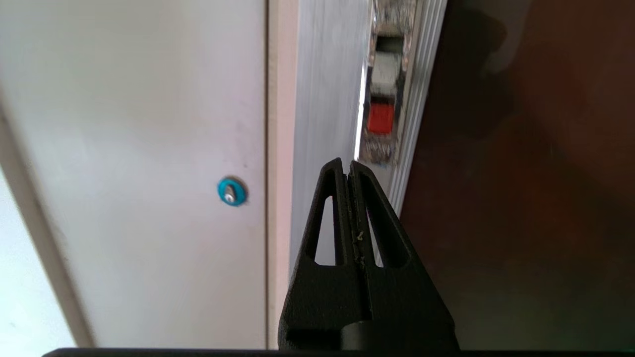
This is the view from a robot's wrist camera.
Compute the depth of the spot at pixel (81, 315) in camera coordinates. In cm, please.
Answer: 80.2 centimeters
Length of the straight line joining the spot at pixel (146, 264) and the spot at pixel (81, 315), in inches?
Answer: 13.8 inches
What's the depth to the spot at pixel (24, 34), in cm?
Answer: 49.2 centimeters
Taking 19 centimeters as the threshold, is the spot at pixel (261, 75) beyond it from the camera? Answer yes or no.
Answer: yes
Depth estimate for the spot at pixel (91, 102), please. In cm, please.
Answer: 50.7 centimeters
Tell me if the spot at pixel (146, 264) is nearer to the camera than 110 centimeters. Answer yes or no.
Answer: yes
